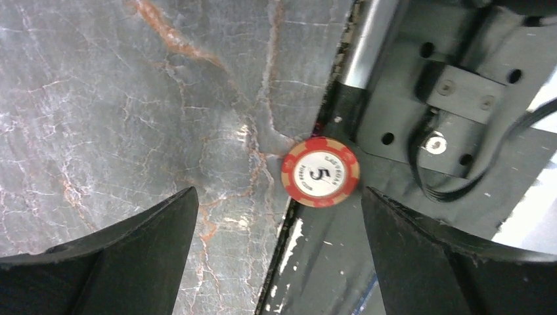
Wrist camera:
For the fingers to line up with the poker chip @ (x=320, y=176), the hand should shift 21 millimetres right.
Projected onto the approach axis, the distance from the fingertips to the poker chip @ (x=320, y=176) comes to 6 millimetres.
